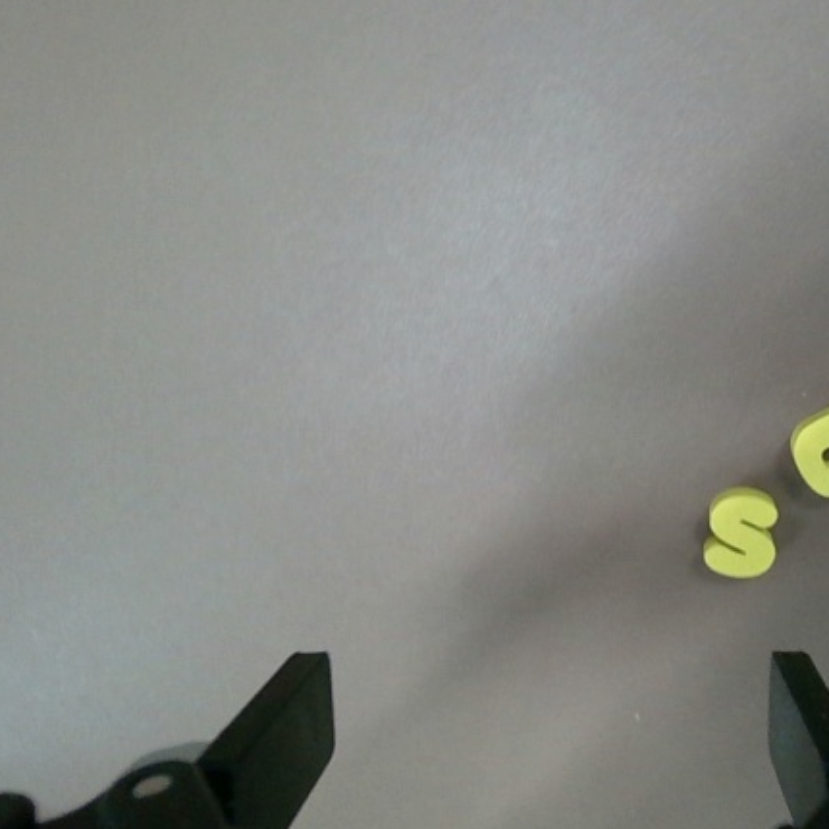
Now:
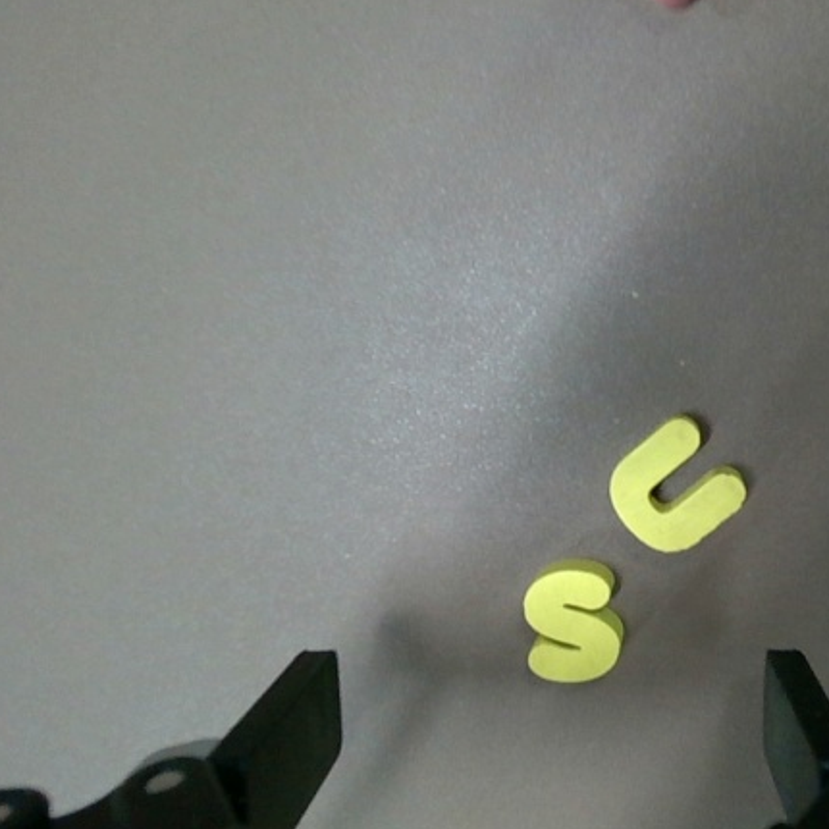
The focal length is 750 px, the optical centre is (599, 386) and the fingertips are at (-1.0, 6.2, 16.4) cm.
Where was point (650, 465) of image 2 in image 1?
[828, 432]
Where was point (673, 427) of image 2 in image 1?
out of view
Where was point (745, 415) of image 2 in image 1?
out of view
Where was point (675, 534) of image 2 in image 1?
out of view
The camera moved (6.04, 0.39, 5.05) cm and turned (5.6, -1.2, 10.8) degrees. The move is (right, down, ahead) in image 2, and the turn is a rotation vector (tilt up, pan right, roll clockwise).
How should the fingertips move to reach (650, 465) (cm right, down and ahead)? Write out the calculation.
Match in image 1: (828, 432)
Lens distortion: small
Without the rotation = (828, 432) rotated by (-5.6, 1.2, -10.8) degrees = (859, 460)
Parallax in x = 859 - 650 = 209 px
Pixels from centre = 859 - 599 = 260 px
Depth = (focal length × move right - pixels from centre × move ahead) / parallax = (750 × 6.04 - 260 × 5.05) / 209 = (4530 - 1313) / 209 = 3217 / 209 = 15.4 cm
Right of the camera = (x - centre x) × depth / focal length = (650 - 599) × 15.4 / 750 = 1.0 cm
Down from the camera = (y - centre y) × depth / focal length = (465 - 386) × 15.4 / 750 = 1.6 cm
Offset = (right, down, depth) - fingertips = (1.0, 1.6, 15.4) - (-1.0, 6.2, 16.4) = (2.0, -4.6, -1.0) cm
Would closing now pinch that exact spot? no
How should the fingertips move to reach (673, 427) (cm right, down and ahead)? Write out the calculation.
Match in image 1: out of view, so can't triangulate
Depth ≈ 15.1 cm
Right of the camera = (x - centre x) × depth / focal length = (673 - 599) × 15.1 / 750 = 1.5 cm
Down from the camera = (y - centre y) × depth / focal length = (427 - 386) × 15.1 / 750 = 0.8 cm
Offset = (right, down, depth) - fingertips = (1.5, 0.8, 15.1) - (-1.0, 6.2, 16.4) = (2.5, -5.4, -1.3) cm
Would closing now pinch that exact spot? no
